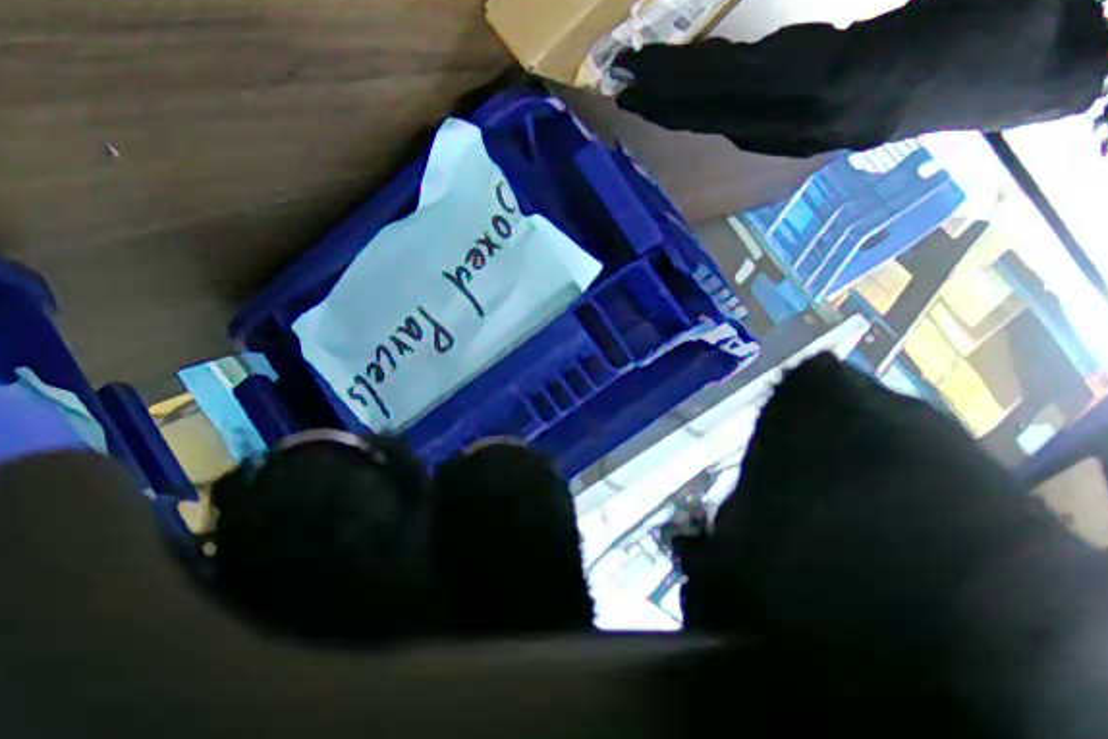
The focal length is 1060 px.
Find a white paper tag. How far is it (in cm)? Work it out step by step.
Location: (470, 273)
Opposite edges: (323, 379), (518, 204)
Apparent size = √((518 - 323)² + (379 - 204)²) = 262 px
True size ≈ 12.6 cm
Depth = focal length · true size / apparent size = 1060 · 12.6 / 262 = 51.0 cm
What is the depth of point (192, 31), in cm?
33.3
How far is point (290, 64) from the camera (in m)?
0.38
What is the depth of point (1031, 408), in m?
1.06
